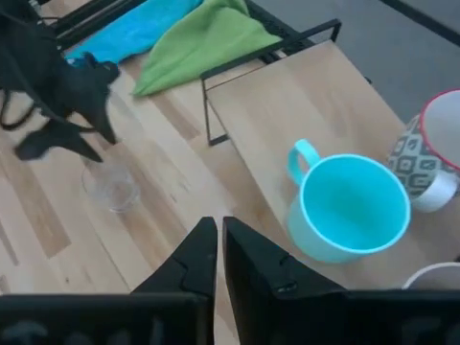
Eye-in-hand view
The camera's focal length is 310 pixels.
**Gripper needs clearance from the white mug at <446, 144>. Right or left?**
Left.

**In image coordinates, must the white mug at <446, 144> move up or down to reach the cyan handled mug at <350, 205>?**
Down.

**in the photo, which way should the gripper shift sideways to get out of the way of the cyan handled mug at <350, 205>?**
Left.

